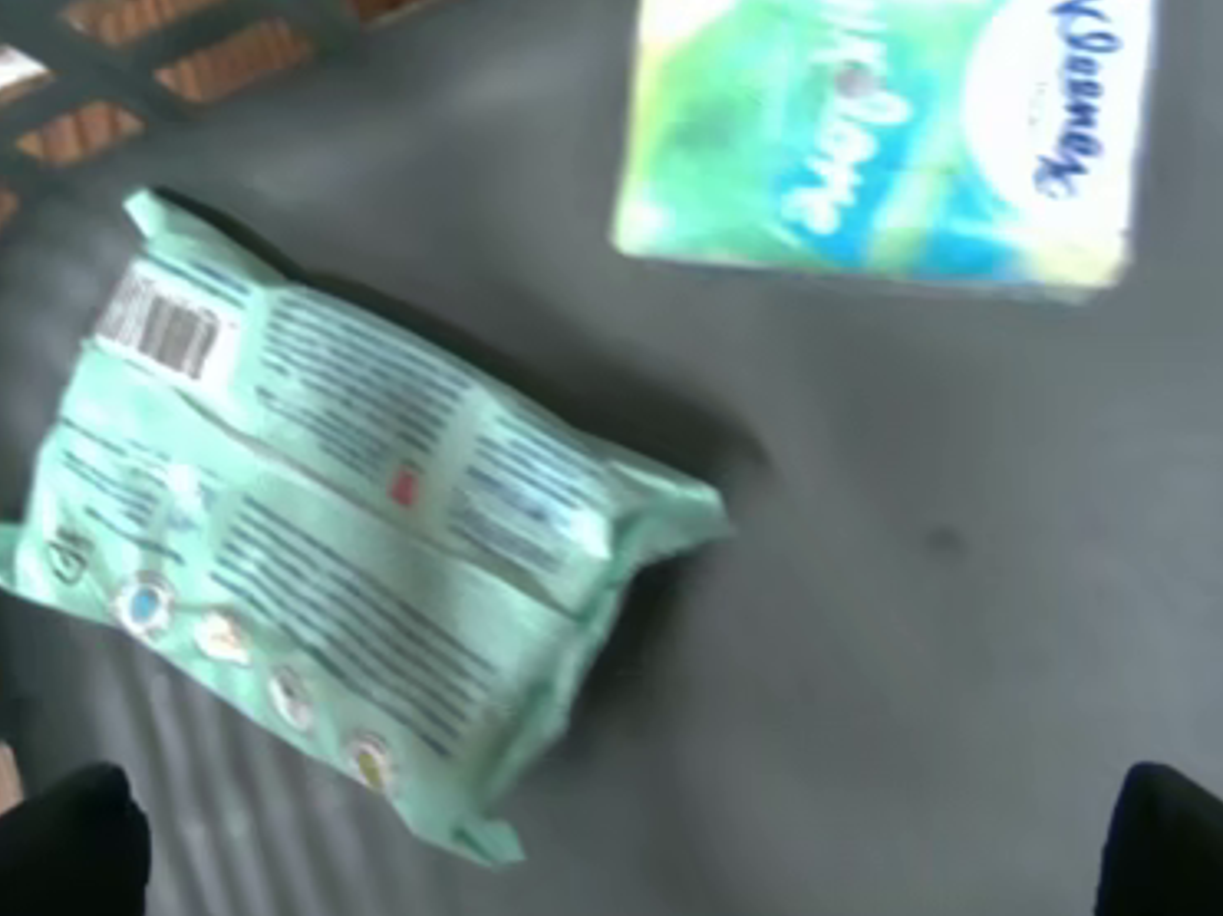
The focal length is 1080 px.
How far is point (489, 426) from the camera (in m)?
0.174
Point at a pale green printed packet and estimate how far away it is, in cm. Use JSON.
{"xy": [888, 93], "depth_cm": 15.7}
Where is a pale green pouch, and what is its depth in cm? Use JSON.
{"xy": [341, 522], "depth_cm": 18.5}
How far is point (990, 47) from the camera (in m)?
0.154
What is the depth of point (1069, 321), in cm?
17.6
